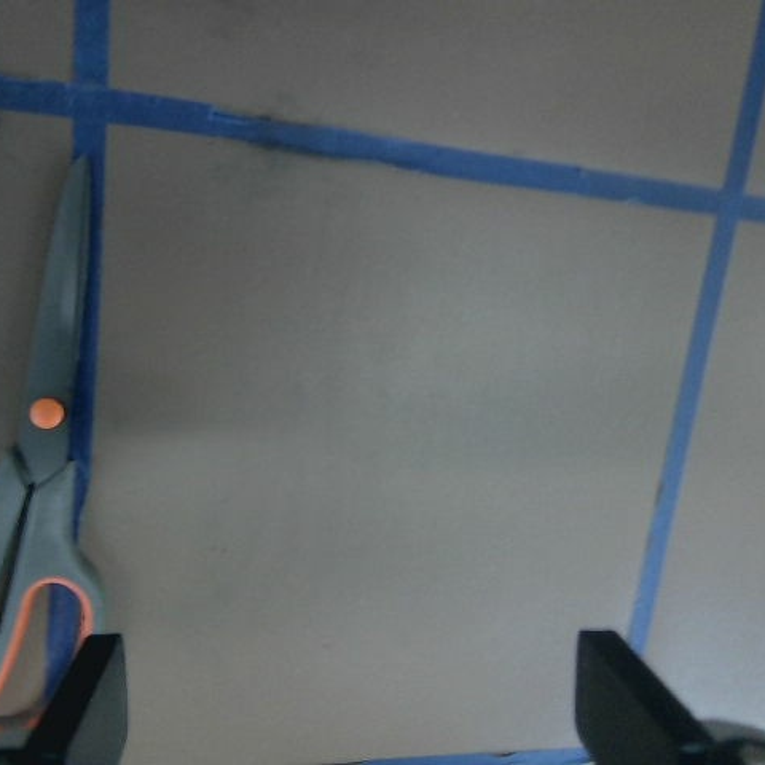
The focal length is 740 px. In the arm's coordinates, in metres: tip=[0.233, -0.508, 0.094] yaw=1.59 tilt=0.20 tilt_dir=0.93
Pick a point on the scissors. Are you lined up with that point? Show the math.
Scissors: at (13, 550)
Where the gripper would land: (277, 485)
Offset right in the picture ≈ -0.088 m
Offset up in the picture ≈ -0.014 m
Picture right, in the arm's axes = (cos(yaw), sin(yaw)) = (cos(1.59), sin(1.59)) = (-0.019, 1.000)
Picture up, in the arm's axes = (-sin(yaw), cos(yaw)) = (-1.000, -0.019)
Move = offset right * picture right + offset up * picture up = -0.088 * (-0.019, 1.000) + (-0.014) * (-1.000, -0.019) = (0.016, -0.088) m
Goal = tip + move = (0.233, -0.508) + (0.016, -0.088) = (0.249, -0.596) m
Length of the move = sqrt(0.016^2 + (-0.088)^2) = 0.089 m
Lined up (within 0.02 m)? 0.089 >= 0.02, so no
